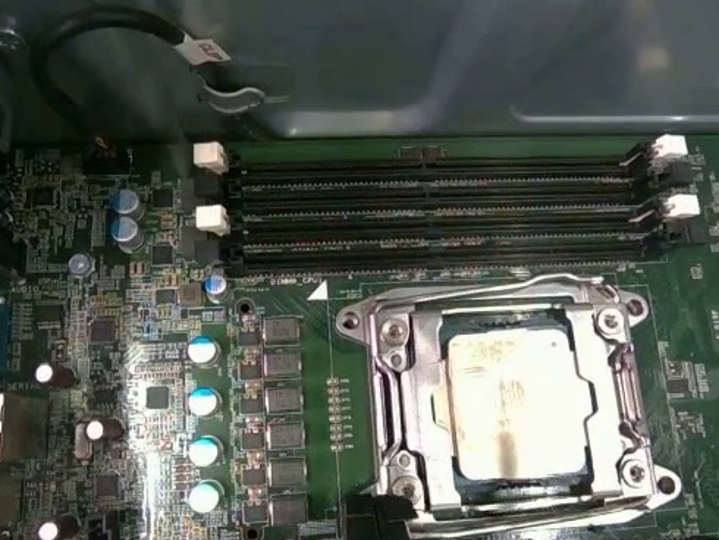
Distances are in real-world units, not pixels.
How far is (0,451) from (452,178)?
0.152m

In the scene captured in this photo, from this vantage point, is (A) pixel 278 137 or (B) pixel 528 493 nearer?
(B) pixel 528 493

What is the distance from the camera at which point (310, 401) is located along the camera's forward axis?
0.174 metres

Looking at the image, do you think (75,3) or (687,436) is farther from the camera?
(687,436)

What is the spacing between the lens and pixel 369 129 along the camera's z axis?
0.199m

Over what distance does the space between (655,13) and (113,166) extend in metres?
0.162

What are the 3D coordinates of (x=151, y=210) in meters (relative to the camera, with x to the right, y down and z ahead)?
(-0.066, -0.019, 0.184)

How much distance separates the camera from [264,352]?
173 mm

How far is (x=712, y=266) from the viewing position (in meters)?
0.202

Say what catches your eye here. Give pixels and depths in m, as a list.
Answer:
- closed cover [389, 399]: 0.172 m
- cpu [520, 405]: 0.173 m

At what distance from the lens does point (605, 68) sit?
0.175 meters

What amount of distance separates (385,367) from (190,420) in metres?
0.060

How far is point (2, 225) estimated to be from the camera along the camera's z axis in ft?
0.571

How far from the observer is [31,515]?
0.156 meters

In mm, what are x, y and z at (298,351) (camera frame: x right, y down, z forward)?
(-19, 25, 176)

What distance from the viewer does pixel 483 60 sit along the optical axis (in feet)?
0.550

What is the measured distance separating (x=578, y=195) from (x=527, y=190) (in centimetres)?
1.8

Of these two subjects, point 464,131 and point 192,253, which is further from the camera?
point 464,131
